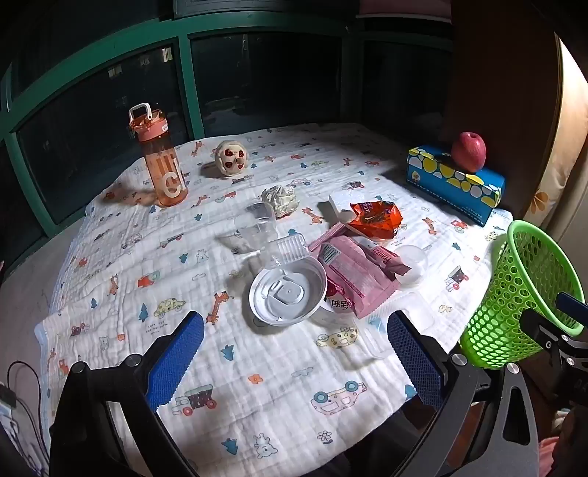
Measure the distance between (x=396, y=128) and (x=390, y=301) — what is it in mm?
733

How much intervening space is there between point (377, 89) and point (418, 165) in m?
0.52

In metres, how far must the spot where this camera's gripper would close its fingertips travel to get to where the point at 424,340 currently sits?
0.08

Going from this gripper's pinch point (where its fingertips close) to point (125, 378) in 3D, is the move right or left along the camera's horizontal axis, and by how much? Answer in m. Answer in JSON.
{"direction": "left", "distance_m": 0.058}

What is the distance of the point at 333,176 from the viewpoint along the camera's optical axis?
1.619 ft

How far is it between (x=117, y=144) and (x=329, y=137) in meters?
0.69

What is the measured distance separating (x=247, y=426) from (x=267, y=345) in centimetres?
9.6

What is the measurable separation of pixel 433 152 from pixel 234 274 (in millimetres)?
484

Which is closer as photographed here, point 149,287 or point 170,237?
point 149,287

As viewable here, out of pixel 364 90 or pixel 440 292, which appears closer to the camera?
pixel 440 292

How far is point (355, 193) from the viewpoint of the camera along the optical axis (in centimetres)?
39.5

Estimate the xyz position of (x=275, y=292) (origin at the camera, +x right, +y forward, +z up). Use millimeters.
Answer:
(-23, 279, -53)

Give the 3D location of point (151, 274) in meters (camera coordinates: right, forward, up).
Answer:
(-0.227, 0.310, -0.040)

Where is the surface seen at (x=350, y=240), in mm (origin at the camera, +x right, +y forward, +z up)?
(72, 279, 12)

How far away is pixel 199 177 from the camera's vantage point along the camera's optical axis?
530 millimetres

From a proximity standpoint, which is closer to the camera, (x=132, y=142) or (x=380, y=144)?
(x=132, y=142)

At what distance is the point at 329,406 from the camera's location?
0.18 m

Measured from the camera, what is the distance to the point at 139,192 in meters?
0.51

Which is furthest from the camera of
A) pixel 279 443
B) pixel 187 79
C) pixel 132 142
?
pixel 132 142

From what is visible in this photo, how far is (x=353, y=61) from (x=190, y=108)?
648 millimetres

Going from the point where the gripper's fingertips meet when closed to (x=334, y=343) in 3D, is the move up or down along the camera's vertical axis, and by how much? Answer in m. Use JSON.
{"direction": "down", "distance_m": 0.068}

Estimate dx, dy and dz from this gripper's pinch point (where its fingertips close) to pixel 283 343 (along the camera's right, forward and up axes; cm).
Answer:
(-1.1, 10.4, -6.9)

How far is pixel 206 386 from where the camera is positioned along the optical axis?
197 millimetres

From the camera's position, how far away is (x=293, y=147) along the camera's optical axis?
633 mm

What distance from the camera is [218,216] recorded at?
15.66 inches

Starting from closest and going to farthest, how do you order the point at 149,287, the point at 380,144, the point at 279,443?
the point at 279,443
the point at 149,287
the point at 380,144

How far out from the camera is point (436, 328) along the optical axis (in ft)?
0.73
